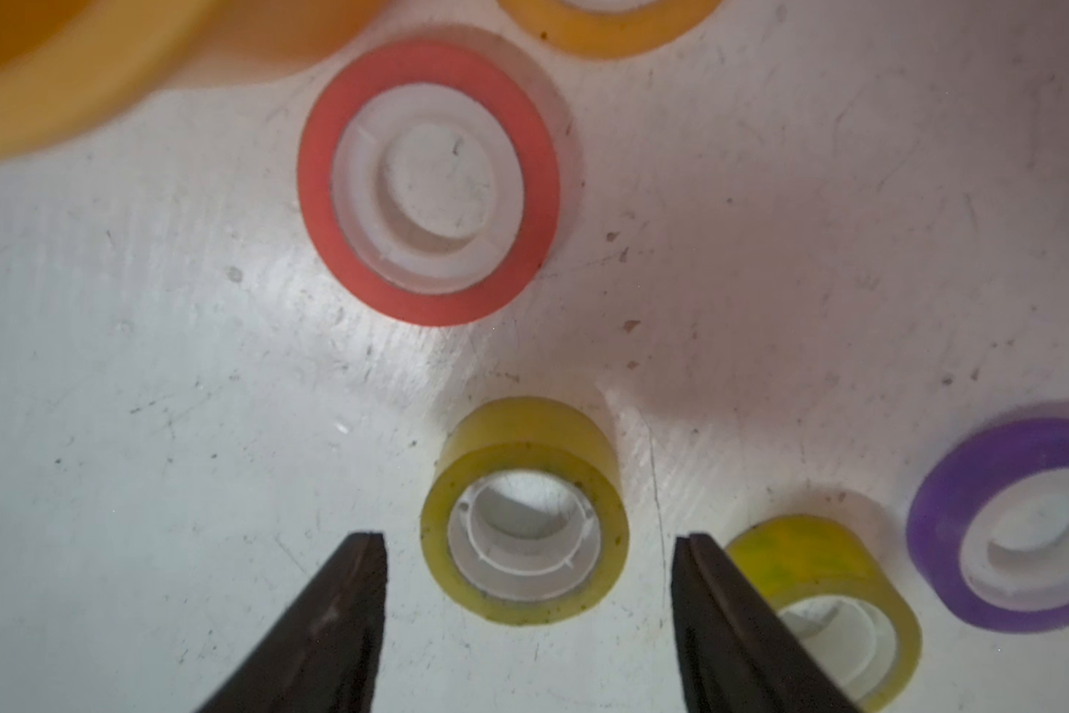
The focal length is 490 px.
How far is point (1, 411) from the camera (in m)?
0.129
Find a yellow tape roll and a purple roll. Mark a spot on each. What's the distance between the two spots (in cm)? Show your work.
Yellow tape roll: pixel (530, 563), depth ≈ 12.4 cm
Purple roll: pixel (1040, 517), depth ≈ 12.8 cm
Offset across the image ≈ 13.4 cm
Depth offset = 12.8 − 12.4 = 0.4 cm
Total distance = √(offset across the image² + depth offset²) = √(13.4² + 0.4²) = 13.4 cm
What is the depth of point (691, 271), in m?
0.112
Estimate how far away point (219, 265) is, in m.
0.115
